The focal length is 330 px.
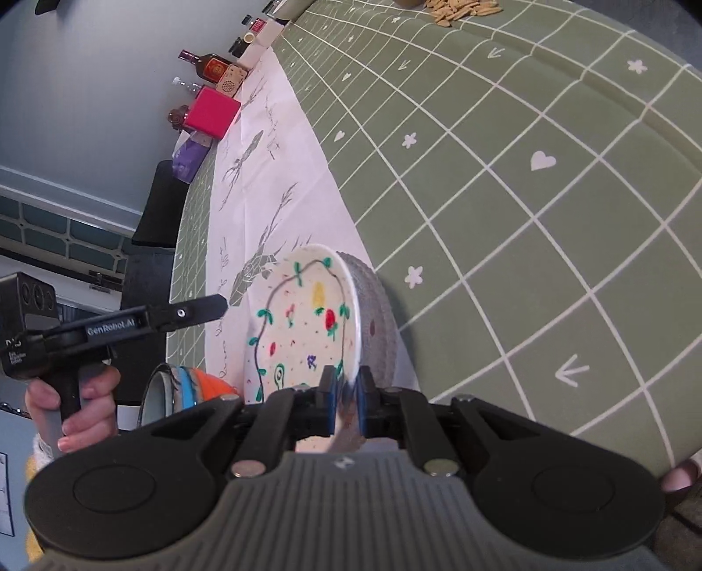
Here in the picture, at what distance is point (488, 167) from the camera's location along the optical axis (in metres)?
0.17

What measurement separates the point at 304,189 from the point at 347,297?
188 millimetres

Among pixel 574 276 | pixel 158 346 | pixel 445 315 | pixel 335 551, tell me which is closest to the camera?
pixel 335 551

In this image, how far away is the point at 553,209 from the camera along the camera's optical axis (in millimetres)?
133

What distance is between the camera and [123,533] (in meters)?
0.03

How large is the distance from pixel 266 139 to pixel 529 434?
0.52 metres

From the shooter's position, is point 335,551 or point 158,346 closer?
point 335,551

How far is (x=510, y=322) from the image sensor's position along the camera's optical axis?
5.49 inches

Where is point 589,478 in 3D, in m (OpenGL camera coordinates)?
(0.048, -0.036, -0.044)

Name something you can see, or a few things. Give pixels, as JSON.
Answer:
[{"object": "clear bumpy glass plate", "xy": [377, 316]}]

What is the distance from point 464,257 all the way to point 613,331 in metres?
0.09

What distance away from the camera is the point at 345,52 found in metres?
0.36

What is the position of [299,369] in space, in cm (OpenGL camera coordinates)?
(-2.8, -4.4, -19.5)

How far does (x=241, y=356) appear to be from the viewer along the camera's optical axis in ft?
1.09

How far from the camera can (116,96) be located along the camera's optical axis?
0.82 meters

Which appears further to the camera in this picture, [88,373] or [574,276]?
[88,373]

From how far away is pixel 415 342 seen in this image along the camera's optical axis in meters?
0.18

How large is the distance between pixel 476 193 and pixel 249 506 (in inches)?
7.07
